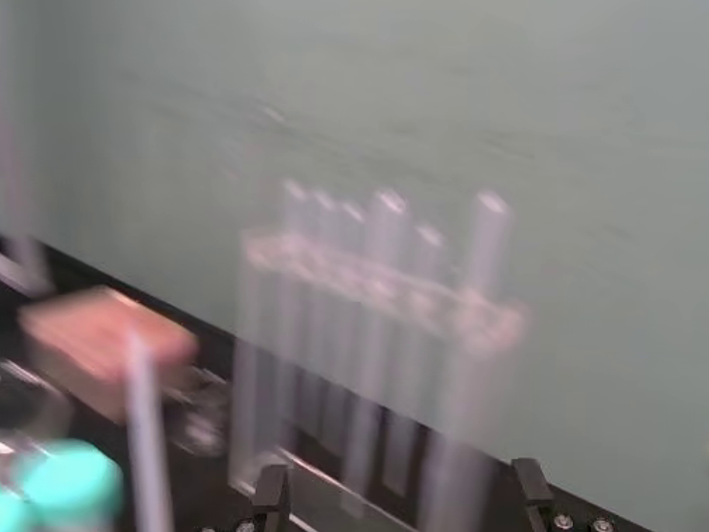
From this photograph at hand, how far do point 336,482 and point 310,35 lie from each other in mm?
602

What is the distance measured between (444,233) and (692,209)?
284 millimetres

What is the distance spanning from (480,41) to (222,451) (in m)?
0.516

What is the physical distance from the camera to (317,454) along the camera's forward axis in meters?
0.434

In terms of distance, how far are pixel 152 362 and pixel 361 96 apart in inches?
17.91

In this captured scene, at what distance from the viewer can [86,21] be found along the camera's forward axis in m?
1.043

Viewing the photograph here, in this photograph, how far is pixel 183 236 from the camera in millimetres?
1039

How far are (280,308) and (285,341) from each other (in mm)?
26

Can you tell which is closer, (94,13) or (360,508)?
(360,508)

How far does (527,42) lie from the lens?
60.9cm

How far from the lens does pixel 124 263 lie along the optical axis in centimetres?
117.9

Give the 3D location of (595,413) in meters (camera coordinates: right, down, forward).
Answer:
(0.293, 0.179, 0.655)

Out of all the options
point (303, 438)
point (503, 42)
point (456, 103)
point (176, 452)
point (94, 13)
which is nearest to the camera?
point (176, 452)

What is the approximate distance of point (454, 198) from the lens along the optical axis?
704mm

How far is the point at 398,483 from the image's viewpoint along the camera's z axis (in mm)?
411

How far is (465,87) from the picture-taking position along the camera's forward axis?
0.661 m

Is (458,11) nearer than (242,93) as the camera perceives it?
Yes

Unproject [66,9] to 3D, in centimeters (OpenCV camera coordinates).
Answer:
(-54.3, -48.5, 106.6)

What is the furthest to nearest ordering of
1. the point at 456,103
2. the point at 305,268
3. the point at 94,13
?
the point at 94,13 → the point at 456,103 → the point at 305,268

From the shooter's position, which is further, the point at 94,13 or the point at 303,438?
the point at 94,13

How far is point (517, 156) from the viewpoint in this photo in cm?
64.4

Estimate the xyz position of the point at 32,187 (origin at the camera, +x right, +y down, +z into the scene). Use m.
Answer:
(-0.760, -0.185, 1.321)

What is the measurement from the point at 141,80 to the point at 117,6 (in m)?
0.129
